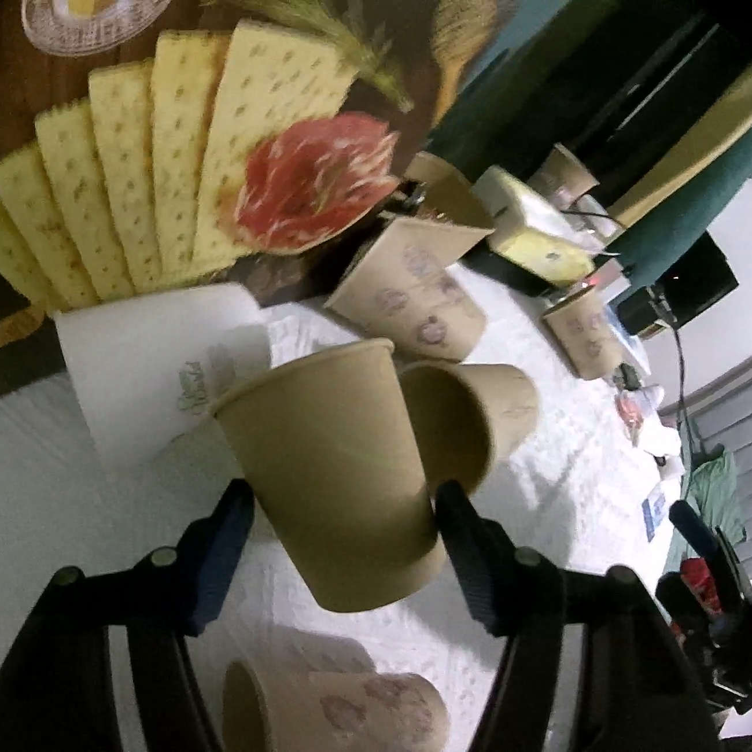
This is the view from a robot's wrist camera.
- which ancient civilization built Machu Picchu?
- The Inca built Machu Picchu.
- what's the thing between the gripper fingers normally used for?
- holding drinks
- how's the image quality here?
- a bit soft and grainy
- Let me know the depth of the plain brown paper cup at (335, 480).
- 96 mm
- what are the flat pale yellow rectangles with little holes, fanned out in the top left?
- They look like crackers, apparently part of a printed picture.
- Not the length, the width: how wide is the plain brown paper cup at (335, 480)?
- 51 mm
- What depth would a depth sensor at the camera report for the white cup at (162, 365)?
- 111 mm
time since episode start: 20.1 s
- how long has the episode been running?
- It has been running for 20.1 s.
